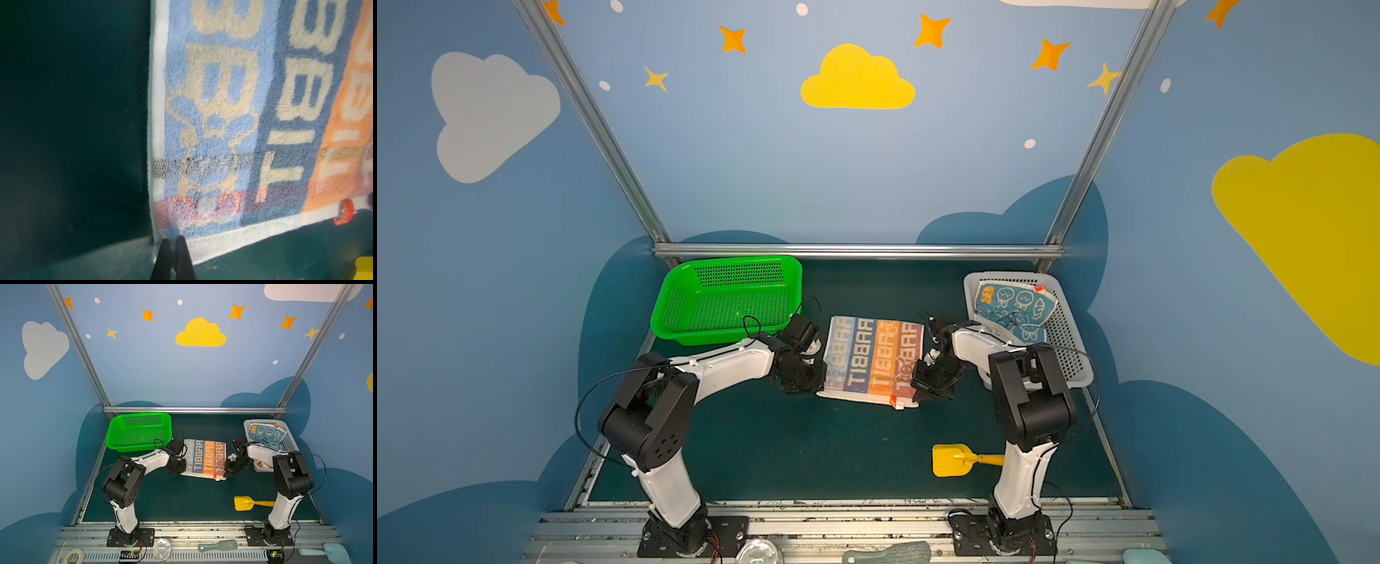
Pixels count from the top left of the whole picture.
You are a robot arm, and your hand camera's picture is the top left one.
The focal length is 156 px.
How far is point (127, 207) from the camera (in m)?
0.095
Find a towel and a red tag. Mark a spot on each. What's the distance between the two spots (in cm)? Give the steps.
Towel: at (265, 109), depth ≈ 9.1 cm
Red tag: at (344, 212), depth ≈ 14.6 cm
Difference in the image plane ≈ 13.2 cm
Depth difference = 14.6 - 9.1 = 5.5 cm
Straight-line distance = √(difference in the image plane² + depth difference²) = √(13.2² + 5.5²) = 14.3 cm
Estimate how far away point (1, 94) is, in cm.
6.5
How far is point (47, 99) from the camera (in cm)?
7.0
